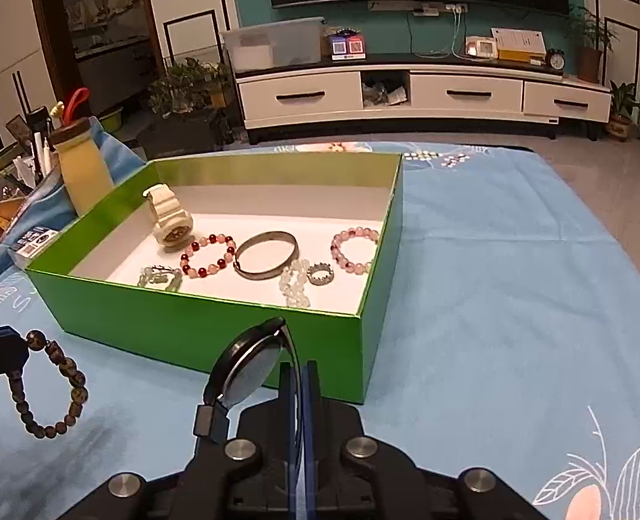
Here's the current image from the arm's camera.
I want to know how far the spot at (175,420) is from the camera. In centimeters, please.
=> 21.4
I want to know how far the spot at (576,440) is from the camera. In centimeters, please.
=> 16.9
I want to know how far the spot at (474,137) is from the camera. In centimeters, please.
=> 177.9
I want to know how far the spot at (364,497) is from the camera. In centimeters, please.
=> 6.6
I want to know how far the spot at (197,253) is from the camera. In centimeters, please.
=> 36.1
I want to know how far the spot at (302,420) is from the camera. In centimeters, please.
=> 9.3
